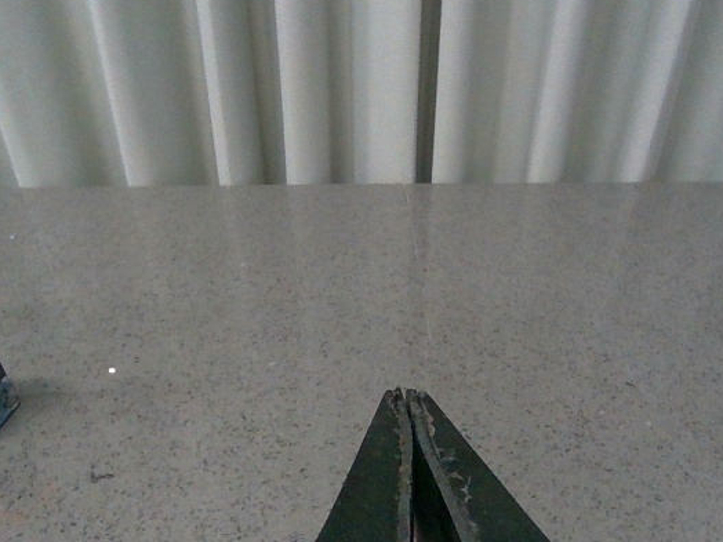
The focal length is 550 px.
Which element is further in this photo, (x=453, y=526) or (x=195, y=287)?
(x=195, y=287)

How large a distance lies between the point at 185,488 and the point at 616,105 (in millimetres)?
630

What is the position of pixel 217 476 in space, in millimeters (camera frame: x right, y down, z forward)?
(-78, 111, 291)

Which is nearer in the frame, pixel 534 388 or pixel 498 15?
pixel 534 388

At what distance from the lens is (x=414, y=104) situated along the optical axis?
63.7 centimetres

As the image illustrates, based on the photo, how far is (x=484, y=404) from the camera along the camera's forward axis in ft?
1.122

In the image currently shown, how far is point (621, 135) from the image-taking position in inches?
26.63

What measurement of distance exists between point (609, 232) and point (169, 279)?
428mm

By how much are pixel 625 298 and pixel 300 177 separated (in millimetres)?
393

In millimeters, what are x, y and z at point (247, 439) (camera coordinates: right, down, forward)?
(-66, 98, 315)

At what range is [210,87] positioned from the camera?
62.2 cm

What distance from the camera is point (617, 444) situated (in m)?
0.315

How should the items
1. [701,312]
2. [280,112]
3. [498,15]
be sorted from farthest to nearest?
[280,112]
[498,15]
[701,312]

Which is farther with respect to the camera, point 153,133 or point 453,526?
point 153,133

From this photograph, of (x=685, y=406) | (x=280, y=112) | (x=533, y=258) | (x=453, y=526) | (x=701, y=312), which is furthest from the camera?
(x=280, y=112)

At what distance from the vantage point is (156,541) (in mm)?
257

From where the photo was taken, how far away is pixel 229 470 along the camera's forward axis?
295mm

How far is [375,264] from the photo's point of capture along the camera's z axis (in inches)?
19.70

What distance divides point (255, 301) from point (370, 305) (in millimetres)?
93

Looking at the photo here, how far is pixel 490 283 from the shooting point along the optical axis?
1.548 feet

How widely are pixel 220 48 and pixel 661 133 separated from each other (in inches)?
20.36

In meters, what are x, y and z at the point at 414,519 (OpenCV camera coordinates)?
(0.008, 0.038, 0.084)

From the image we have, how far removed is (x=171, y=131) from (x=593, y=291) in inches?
20.18
